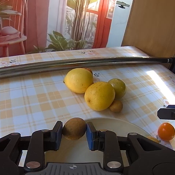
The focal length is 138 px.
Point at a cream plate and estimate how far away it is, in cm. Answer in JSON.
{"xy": [105, 123], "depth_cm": 21.0}
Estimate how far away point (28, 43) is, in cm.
67.1
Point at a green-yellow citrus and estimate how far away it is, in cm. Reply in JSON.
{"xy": [117, 88], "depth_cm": 27.8}
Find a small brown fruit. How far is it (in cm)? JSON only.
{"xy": [74, 128], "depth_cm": 12.8}
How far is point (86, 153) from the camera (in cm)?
18.5
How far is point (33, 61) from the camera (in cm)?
38.1
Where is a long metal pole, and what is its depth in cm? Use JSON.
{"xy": [46, 70], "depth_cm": 33.4}
